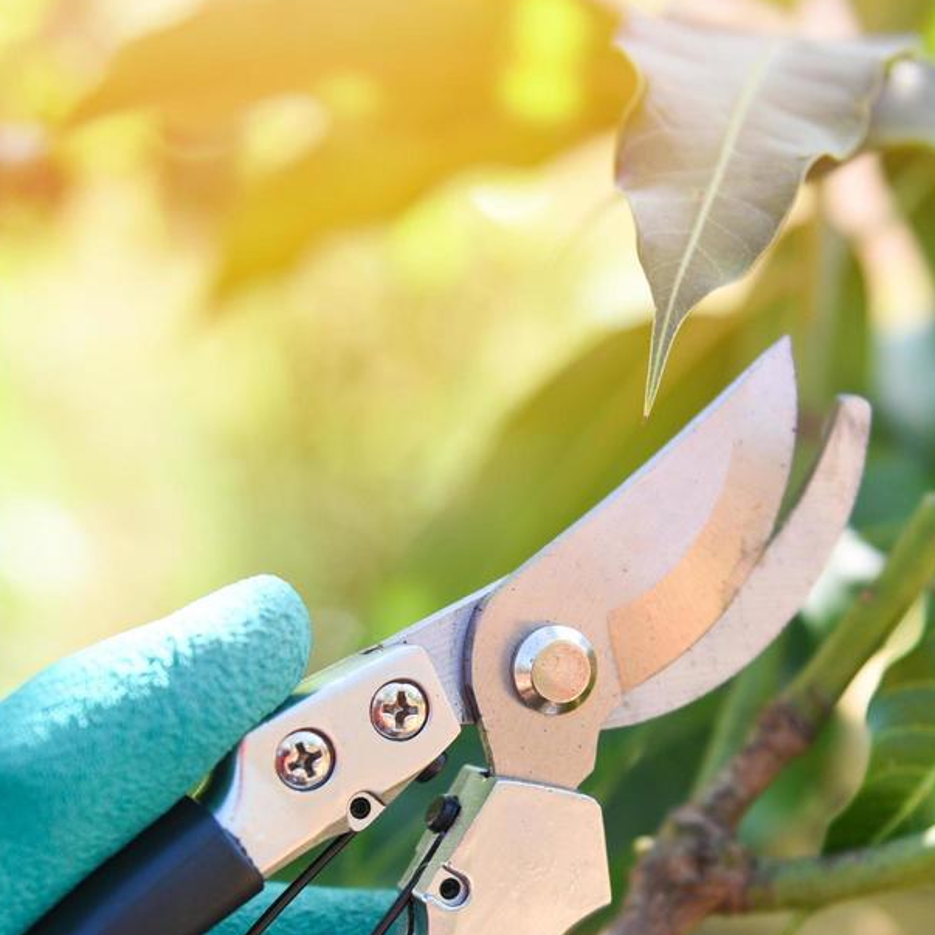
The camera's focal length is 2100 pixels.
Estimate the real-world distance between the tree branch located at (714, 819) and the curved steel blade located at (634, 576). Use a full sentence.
A string stretched from the tree branch located at (714, 819) to the curved steel blade located at (634, 576) would measure 2.4 inches.

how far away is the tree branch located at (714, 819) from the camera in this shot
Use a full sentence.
The tree branch located at (714, 819) lies at roughly 13.7 inches from the camera.

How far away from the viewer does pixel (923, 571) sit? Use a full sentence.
The distance from the camera to pixel (923, 571) is 13.5 inches.

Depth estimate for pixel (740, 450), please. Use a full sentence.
The camera's distance to pixel (740, 450) comes out to 12.0 inches.

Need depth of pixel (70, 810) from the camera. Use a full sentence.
The estimated depth of pixel (70, 810) from the camera is 10.5 inches.

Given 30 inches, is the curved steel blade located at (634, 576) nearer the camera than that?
yes

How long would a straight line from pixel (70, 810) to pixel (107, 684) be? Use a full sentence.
Measured point to point, pixel (70, 810) and pixel (107, 684) are 0.7 inches apart.

